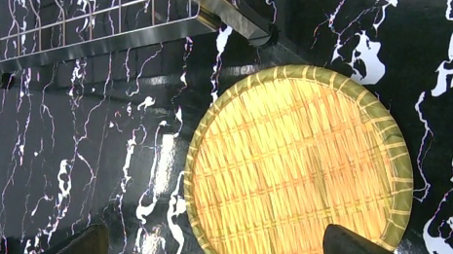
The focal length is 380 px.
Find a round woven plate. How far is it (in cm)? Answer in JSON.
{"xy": [298, 151], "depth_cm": 29.2}
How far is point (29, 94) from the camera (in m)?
0.481
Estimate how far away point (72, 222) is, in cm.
44.5
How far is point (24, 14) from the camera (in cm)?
48.2
